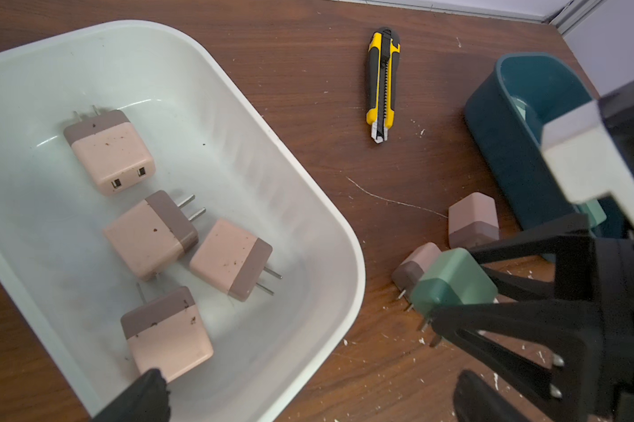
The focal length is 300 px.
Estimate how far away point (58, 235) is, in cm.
20.4
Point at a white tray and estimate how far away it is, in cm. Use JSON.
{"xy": [127, 23], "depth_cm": 20.8}
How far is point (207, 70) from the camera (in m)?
0.225
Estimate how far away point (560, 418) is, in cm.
14.2
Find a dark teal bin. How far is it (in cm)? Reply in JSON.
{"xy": [495, 137], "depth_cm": 34.8}
